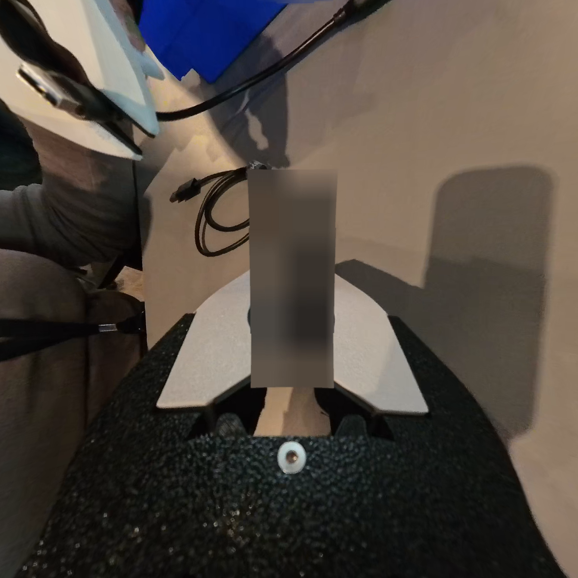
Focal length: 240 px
Prompt: Pixel (534, 524) is how far from the camera? Measure in centimeters.
Response: 4.5

Prompt: Which one's nearer, pixel (174, 167) or pixel (24, 486)?
Response: pixel (24, 486)

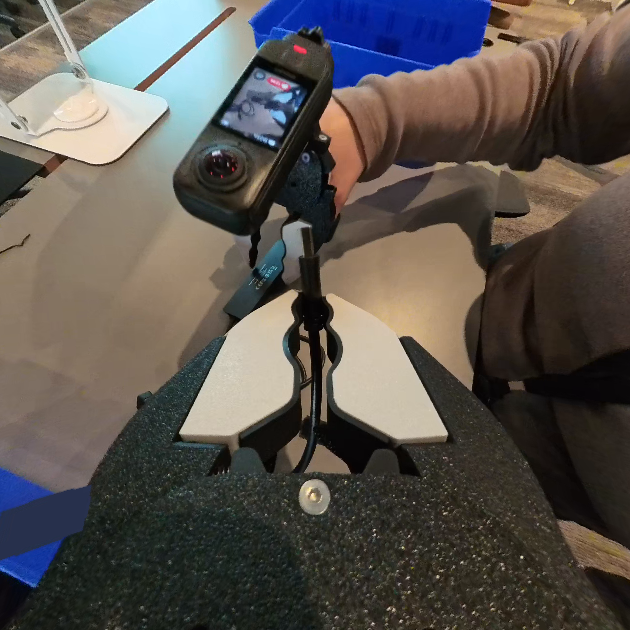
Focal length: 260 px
Prompt: The blue bin seen at (375, 41) is how far from the camera? Measure in centimeters.
Response: 45.1

Prompt: Which one's nearer, pixel (94, 451) or the grey table seen at (102, 289)?
Response: pixel (94, 451)

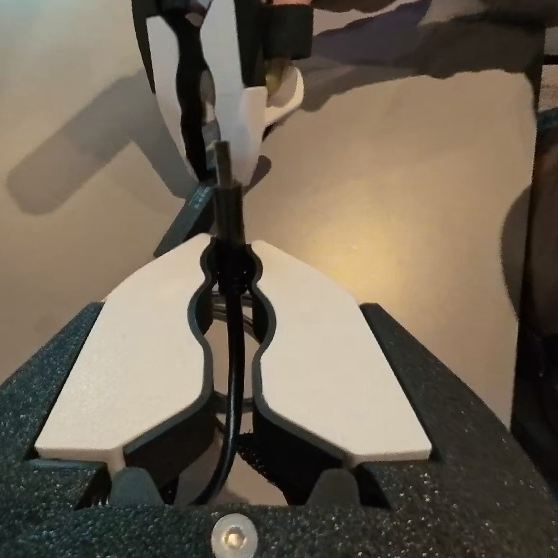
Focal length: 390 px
Prompt: Pixel (482, 376) is how far from the camera? Measure in centimeters.
Response: 24.7

Prompt: Which one's nearer, pixel (294, 143) or pixel (83, 514)?
Response: pixel (83, 514)

